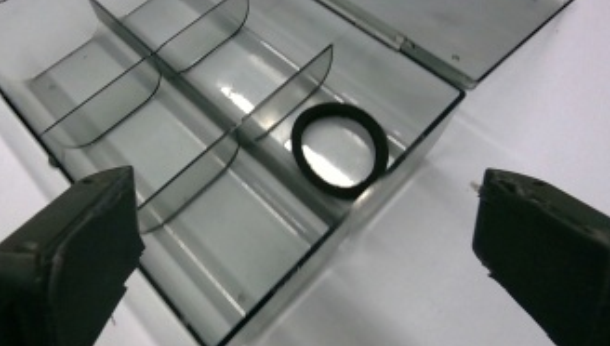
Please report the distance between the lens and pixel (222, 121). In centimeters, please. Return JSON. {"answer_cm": 19.0}
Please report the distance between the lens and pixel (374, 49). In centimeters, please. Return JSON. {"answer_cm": 21.1}
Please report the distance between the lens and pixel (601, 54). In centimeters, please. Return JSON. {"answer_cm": 21.2}
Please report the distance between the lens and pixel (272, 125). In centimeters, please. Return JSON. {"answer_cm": 19.0}
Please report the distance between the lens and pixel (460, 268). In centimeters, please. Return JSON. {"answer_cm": 16.7}
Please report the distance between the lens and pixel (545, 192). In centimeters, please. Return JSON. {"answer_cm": 8.4}
